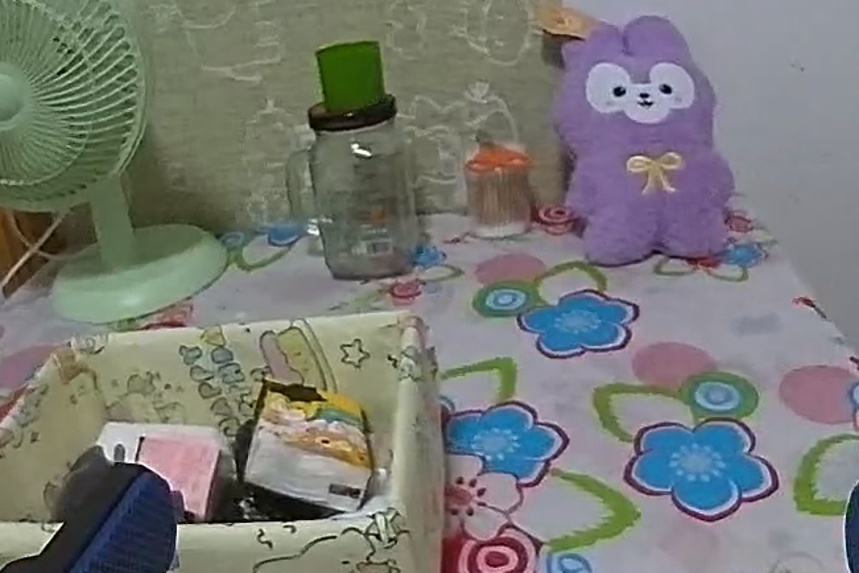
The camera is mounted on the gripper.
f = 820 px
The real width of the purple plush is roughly 117 mm.
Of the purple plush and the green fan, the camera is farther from the purple plush.
